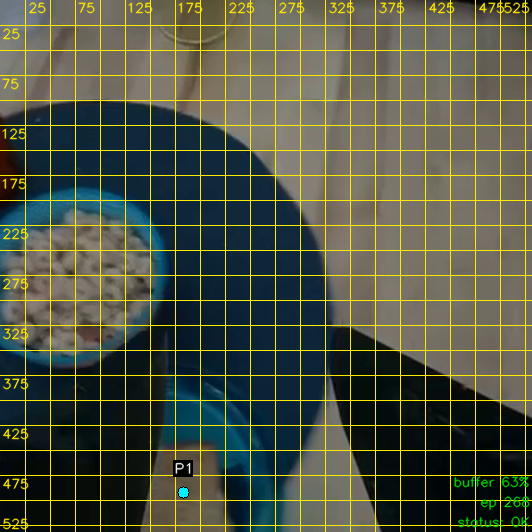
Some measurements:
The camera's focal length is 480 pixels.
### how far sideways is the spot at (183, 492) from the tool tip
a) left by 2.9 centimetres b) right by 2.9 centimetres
a)

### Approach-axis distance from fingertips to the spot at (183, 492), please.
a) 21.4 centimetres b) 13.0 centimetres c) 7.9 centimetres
b)

